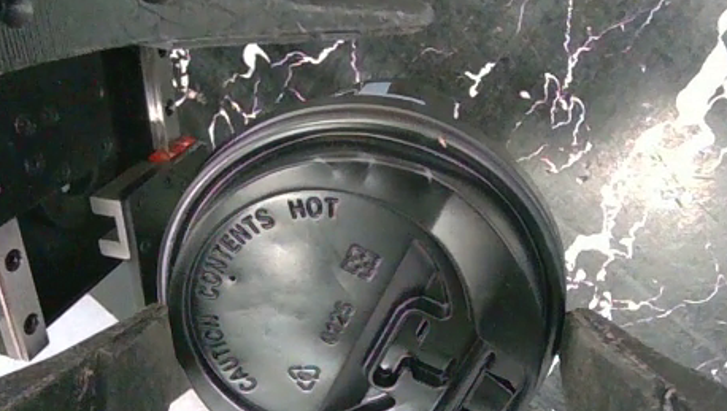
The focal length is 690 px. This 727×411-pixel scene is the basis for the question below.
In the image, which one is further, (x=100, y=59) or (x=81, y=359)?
(x=100, y=59)

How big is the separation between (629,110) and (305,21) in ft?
0.44

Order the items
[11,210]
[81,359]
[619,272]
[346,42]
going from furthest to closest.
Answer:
[346,42], [619,272], [11,210], [81,359]

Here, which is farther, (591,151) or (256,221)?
(591,151)

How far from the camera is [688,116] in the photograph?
24.3 centimetres

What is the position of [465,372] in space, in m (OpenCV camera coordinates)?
(0.021, 0.034, 0.137)

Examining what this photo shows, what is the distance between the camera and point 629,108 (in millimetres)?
251

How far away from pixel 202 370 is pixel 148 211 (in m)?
0.08

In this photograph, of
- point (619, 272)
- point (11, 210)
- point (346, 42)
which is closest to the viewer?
point (11, 210)

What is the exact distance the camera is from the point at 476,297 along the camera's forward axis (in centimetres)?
13.2

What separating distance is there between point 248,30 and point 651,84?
0.15 meters

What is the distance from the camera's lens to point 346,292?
0.454ft

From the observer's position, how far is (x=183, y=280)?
0.468 feet

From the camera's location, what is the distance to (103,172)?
0.698 ft

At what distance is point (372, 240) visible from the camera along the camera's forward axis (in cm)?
13.3

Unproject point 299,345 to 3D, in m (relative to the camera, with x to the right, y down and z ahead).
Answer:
(-0.013, 0.029, 0.144)

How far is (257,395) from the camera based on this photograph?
150 millimetres

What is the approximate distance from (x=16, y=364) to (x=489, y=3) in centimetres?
19.9

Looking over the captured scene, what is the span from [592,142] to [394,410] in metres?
0.16

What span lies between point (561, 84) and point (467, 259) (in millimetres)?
151

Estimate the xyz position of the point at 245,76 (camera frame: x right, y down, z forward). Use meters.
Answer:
(-0.054, -0.059, 0.325)

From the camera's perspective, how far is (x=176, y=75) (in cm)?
34.3
